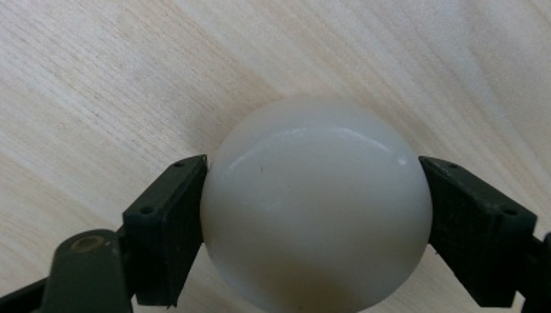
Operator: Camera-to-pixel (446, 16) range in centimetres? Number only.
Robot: 10.0
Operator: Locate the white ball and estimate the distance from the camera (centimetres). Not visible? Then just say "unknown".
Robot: (314, 207), 7.5 centimeters
